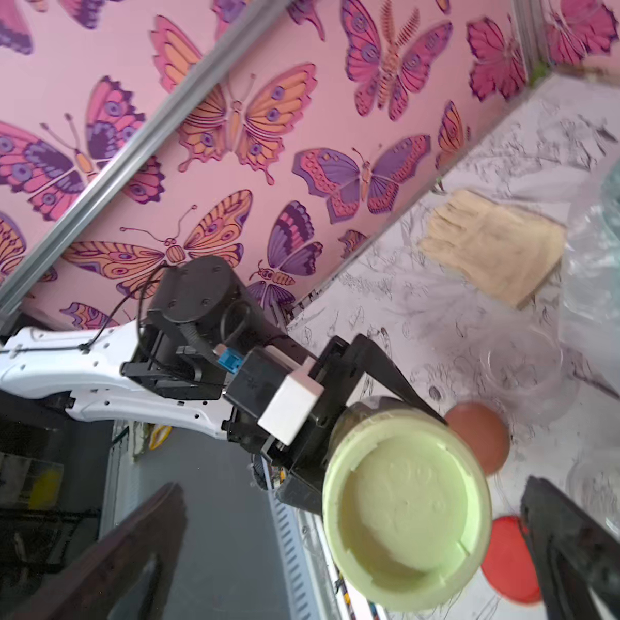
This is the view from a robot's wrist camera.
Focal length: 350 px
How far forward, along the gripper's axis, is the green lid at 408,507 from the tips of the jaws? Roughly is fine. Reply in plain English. It's 5 centimeters.
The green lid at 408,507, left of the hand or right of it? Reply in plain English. I'd say right.
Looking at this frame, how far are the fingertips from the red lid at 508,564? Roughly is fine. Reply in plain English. 35 centimeters from the fingertips.
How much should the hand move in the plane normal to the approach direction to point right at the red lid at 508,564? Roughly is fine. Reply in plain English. The gripper should go 15 centimeters to the right and 28 centimeters down.
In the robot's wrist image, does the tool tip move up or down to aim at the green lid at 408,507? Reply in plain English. Nudge it down.
